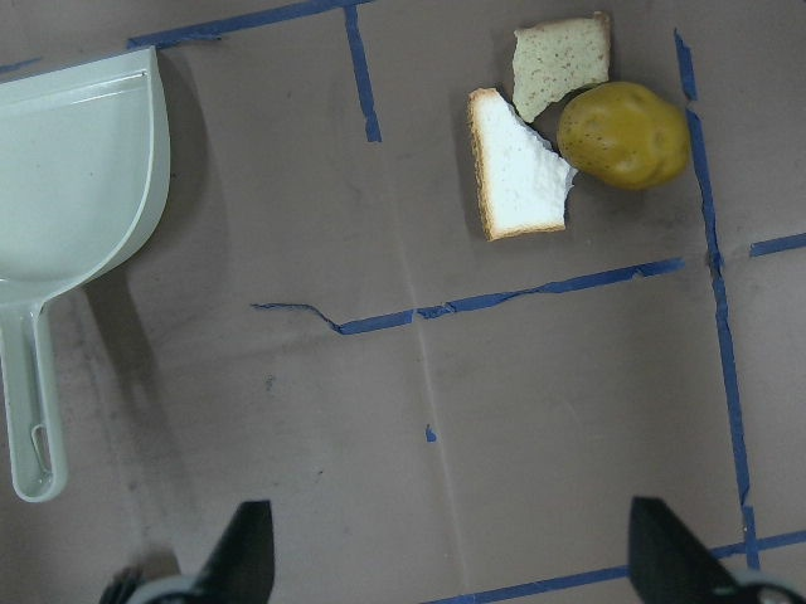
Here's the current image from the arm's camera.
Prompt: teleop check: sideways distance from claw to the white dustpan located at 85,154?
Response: Left 254 mm

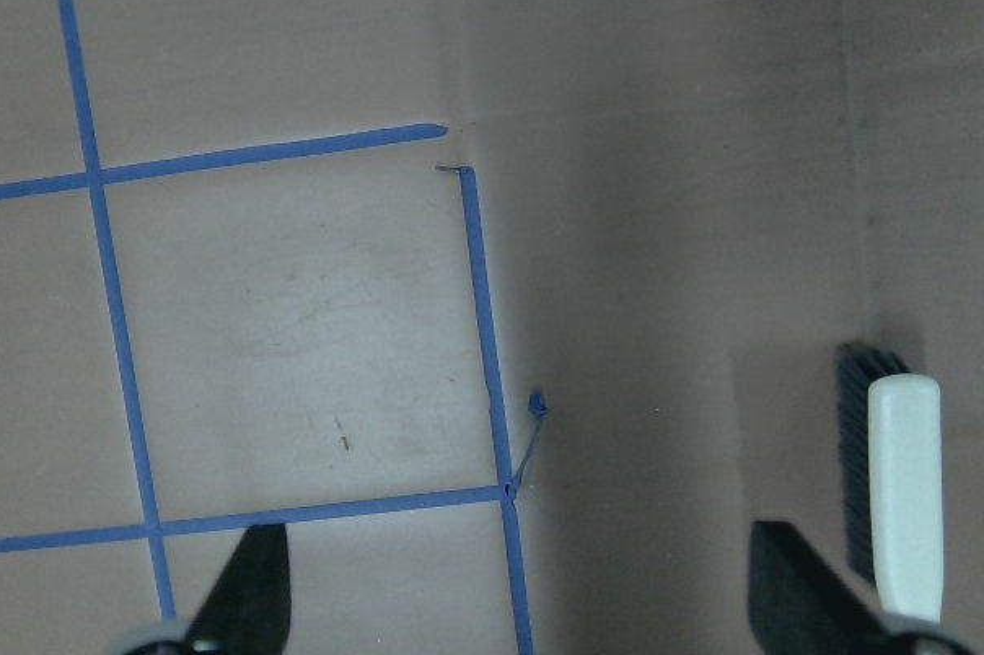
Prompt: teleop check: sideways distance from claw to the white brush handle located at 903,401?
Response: Right 230 mm

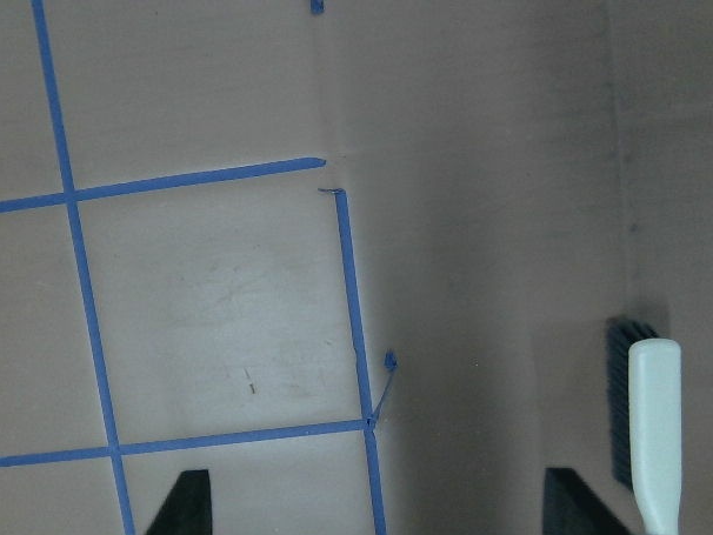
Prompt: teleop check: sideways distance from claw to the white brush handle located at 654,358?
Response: Right 231 mm

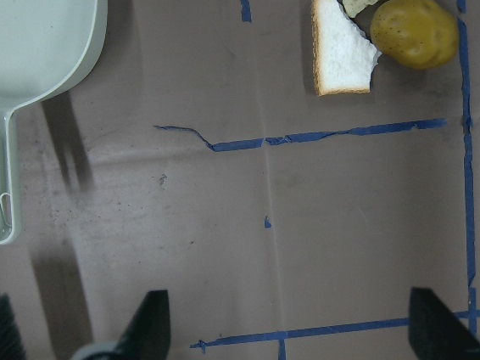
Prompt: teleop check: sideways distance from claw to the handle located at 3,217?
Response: Left 260 mm

